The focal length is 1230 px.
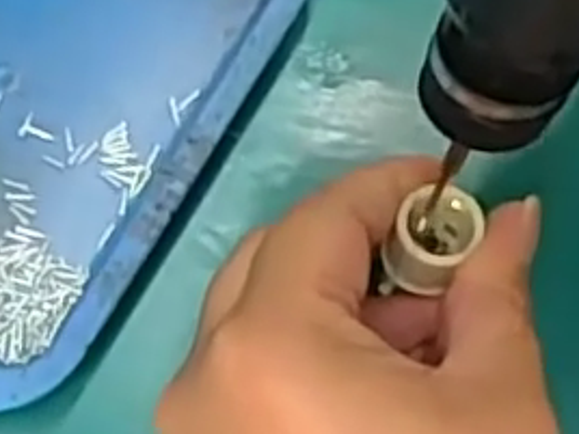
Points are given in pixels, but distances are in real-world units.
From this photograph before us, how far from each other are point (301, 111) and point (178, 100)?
0.032 m

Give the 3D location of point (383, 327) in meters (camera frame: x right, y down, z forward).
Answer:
(0.021, 0.025, 0.285)

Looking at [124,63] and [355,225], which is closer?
[355,225]

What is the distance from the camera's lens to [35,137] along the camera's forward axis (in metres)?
0.304

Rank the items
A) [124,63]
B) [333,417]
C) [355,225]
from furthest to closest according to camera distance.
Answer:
1. [124,63]
2. [355,225]
3. [333,417]

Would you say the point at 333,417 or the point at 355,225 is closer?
the point at 333,417

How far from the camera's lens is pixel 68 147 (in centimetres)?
30.4

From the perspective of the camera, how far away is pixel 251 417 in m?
0.219

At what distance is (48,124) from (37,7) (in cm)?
3.5

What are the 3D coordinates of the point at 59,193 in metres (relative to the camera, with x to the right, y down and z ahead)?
(-0.057, -0.006, 0.301)

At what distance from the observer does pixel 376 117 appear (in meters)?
0.320

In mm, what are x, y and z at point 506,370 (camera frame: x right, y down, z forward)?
(42, 30, 247)

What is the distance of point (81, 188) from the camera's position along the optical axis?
0.991 ft

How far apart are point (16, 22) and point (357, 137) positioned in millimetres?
94

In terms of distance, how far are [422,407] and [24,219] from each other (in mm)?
119

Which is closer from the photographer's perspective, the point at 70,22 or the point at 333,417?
the point at 333,417

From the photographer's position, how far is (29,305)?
0.941 ft

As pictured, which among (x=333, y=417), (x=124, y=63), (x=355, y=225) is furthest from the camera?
(x=124, y=63)

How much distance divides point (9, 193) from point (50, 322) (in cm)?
3.6

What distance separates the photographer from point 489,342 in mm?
251

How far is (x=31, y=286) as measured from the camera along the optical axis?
290 mm

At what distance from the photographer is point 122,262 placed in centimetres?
27.6

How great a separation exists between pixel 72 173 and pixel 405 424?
0.120 meters
